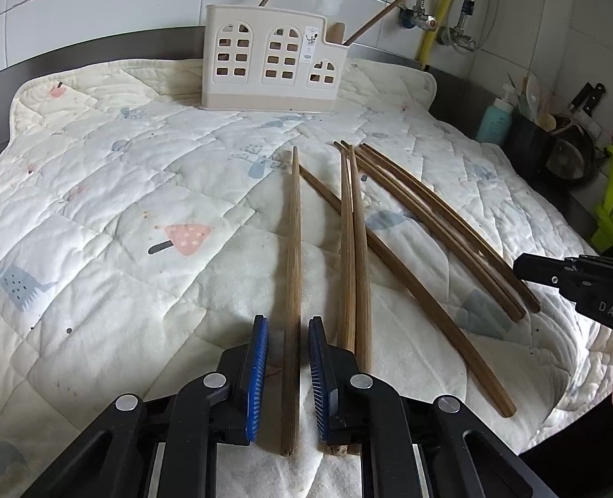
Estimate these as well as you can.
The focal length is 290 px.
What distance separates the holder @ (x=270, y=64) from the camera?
30.8 cm
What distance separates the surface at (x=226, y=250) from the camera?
15.5 cm
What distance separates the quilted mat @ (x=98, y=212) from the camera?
15.6 cm
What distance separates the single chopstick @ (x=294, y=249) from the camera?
16.2 cm
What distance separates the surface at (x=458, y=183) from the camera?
29.5 cm
